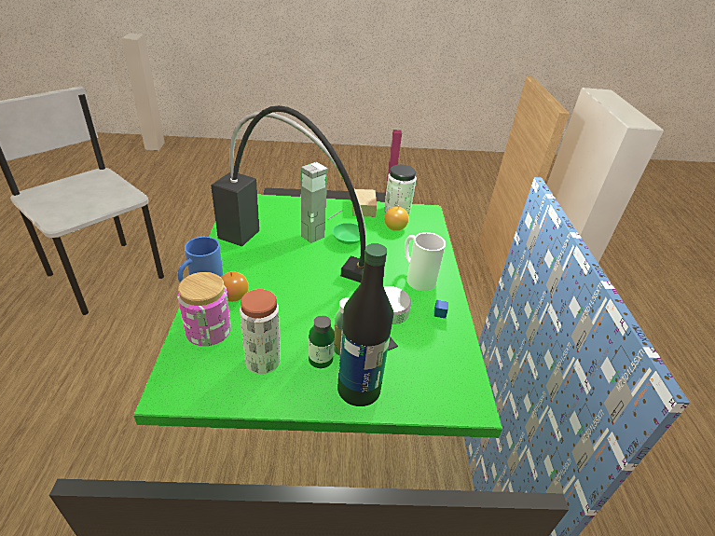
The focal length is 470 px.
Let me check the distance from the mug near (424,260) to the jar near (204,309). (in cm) 45.1cm.
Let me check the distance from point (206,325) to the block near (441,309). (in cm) 45.8cm.
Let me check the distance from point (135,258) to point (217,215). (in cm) 166.6cm.
